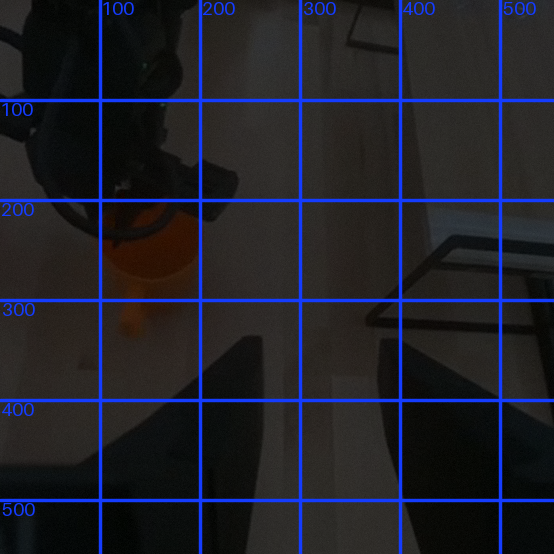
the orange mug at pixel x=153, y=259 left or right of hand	left
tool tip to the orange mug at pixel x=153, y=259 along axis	0.35 m
